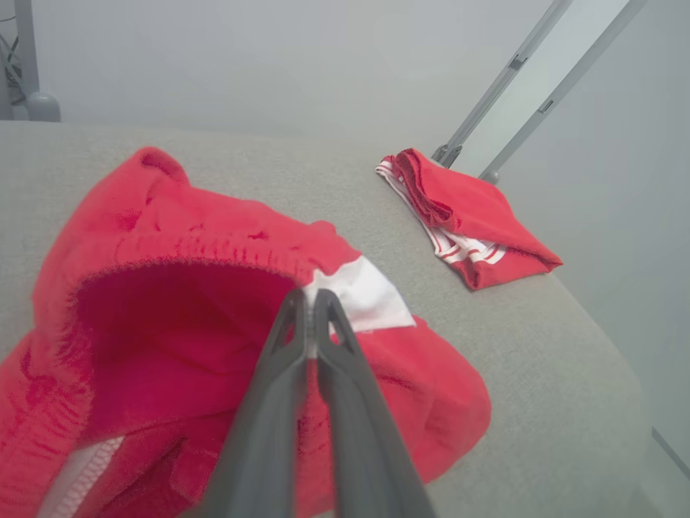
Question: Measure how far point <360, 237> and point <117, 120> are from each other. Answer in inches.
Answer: 19.1

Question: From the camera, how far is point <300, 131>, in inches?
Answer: 29.8

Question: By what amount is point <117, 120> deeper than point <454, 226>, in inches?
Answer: 6.7

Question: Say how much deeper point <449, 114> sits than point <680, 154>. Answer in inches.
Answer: 9.9

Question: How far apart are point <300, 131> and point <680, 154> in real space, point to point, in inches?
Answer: 29.4

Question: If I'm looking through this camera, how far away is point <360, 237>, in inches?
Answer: 12.9

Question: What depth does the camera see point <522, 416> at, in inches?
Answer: 10.8

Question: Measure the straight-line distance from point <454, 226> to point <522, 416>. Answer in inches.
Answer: 7.3

